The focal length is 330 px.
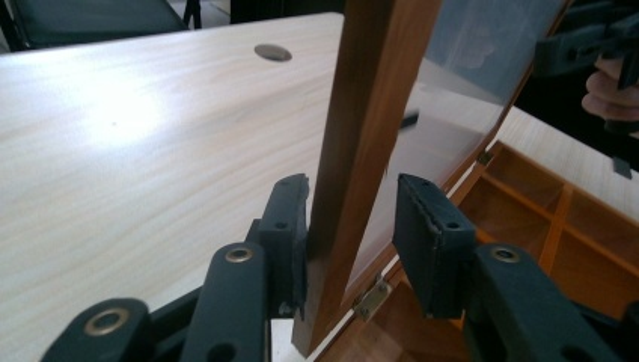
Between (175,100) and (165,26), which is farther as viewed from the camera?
(165,26)

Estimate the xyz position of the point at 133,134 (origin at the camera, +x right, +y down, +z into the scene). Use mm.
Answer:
(-150, -37, 261)

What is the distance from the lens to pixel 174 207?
0.731ft

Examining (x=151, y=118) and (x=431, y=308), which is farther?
(x=151, y=118)

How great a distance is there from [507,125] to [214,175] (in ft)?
1.28

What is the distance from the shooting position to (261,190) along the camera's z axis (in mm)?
252

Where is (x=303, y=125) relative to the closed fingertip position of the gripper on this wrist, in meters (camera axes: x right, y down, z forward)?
(-0.026, -0.063, 0.213)

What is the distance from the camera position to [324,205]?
7.6 cm

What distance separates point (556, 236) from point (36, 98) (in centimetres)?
40.3

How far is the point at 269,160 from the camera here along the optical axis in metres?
0.28

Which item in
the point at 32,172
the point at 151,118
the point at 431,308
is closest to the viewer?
the point at 431,308

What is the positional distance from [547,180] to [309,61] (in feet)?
1.00

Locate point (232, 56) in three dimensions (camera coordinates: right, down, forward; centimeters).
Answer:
(-10.5, -15.0, 39.3)

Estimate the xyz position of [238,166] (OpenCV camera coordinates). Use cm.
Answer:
(-6.5, -1.2, 26.5)

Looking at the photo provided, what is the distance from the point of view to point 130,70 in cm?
32.2

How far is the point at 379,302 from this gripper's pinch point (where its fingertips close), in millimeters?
64

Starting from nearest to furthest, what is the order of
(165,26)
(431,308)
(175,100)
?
1. (431,308)
2. (175,100)
3. (165,26)

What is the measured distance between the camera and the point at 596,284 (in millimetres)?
230

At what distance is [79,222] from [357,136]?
209 mm

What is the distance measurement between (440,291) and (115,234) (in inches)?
7.76

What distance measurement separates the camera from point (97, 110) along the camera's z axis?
27.0cm

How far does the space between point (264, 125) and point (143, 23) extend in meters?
0.81

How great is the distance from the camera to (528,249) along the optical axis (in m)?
0.22

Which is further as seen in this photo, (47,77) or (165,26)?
(165,26)

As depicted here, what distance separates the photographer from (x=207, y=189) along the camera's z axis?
241mm

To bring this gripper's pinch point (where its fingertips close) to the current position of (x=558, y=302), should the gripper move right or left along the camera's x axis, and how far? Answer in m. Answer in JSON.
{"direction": "right", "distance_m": 0.029}

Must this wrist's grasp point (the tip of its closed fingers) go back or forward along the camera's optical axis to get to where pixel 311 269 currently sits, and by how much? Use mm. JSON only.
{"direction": "back", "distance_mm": 24}
